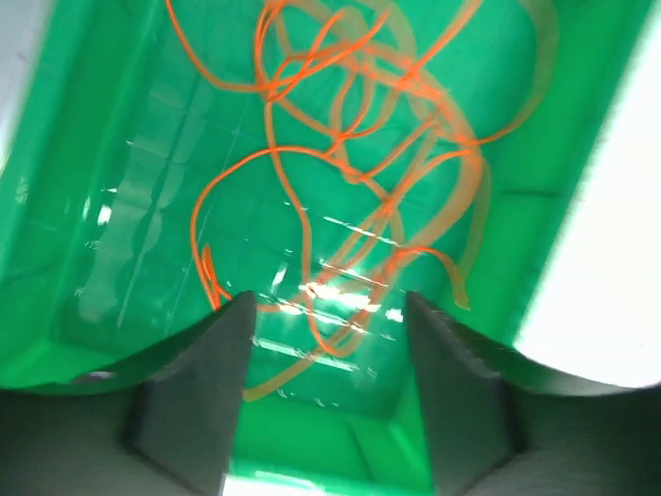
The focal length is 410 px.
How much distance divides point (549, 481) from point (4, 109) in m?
0.268

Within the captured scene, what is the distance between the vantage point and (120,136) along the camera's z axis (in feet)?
0.704

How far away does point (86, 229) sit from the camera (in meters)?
0.217

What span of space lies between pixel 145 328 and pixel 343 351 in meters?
0.120

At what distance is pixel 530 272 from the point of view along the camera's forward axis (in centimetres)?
21.0

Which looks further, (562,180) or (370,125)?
(370,125)

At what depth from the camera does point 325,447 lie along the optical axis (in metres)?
0.226

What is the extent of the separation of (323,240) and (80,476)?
0.192 metres

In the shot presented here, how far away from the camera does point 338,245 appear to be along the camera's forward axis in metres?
0.250

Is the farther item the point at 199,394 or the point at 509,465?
the point at 199,394

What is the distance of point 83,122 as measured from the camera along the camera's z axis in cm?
18.2

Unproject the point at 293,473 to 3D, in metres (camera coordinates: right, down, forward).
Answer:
(-0.020, 0.108, 0.199)

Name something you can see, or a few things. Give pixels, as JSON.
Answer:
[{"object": "orange cables", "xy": [351, 176]}]

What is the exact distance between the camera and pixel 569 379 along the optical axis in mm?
71

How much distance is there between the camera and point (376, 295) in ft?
0.854

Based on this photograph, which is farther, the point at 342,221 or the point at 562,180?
the point at 342,221

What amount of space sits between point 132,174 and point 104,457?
0.184 m

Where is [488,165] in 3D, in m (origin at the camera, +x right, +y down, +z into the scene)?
(0.101, -0.058, 0.262)
